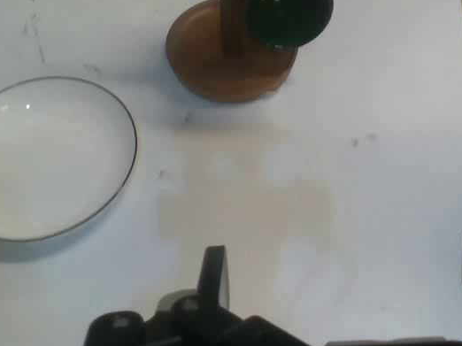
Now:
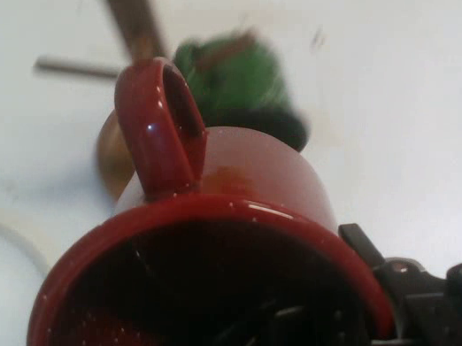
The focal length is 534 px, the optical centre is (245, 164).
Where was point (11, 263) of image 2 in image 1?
[91, 114]
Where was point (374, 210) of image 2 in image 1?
[375, 96]
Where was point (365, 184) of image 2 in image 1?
[368, 79]
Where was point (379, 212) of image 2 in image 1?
[378, 98]
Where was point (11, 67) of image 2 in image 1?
out of view
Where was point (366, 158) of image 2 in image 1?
[369, 63]
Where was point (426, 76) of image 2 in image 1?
[416, 12]
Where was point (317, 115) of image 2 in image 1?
[331, 33]
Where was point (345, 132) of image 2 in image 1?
[353, 45]
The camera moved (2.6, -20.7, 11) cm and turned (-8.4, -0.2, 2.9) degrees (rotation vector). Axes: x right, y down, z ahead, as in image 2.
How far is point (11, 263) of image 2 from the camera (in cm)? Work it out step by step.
In image 1: (91, 114)
Lens distortion: small
Without the rotation = (91, 114) rotated by (8.4, 0.2, -2.9) degrees = (85, 42)
Parallax in y = 42 − 263 = -221 px
Pixels from centre = 42 − 164 = -122 px
Depth = (focal length × move down − pixels from centre × move ahead) ÷ parallax = (534 × (-20.7) − (-122) × 11) ÷ (-221) = (-11053.8 − (-1342)) ÷ (-221) = -9711.8 ÷ (-221) = 43.9 cm
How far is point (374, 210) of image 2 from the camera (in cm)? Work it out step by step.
In image 1: (375, 96)
Lens distortion: small
Without the rotation = (375, 96) rotated by (8.4, 0.2, -2.9) degrees = (375, 7)
Parallax in y = 7 − 210 = -203 px
Pixels from centre = 7 − 164 = -157 px
Depth = (focal length × move down − pixels from centre × move ahead) ÷ parallax = (534 × (-20.7) − (-157) × 11) ÷ (-203) = (-11053.8 − (-1727)) ÷ (-203) = -9326.8 ÷ (-203) = 45.9 cm
